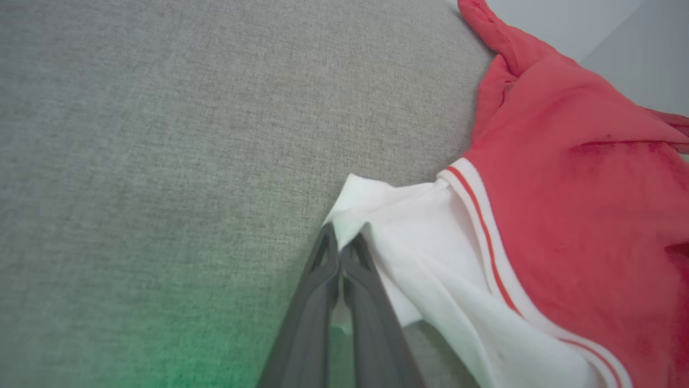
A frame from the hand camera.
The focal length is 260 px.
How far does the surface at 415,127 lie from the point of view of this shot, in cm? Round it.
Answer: Estimated at 14 cm.
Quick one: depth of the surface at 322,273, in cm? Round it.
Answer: Roughly 8 cm.
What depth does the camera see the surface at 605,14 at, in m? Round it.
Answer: 0.49 m from the camera.
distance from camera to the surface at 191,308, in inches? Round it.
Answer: The surface at 191,308 sits about 3 in away.
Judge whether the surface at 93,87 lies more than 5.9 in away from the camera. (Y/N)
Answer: N.
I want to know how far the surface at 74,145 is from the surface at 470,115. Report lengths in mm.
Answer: My estimate is 193 mm.
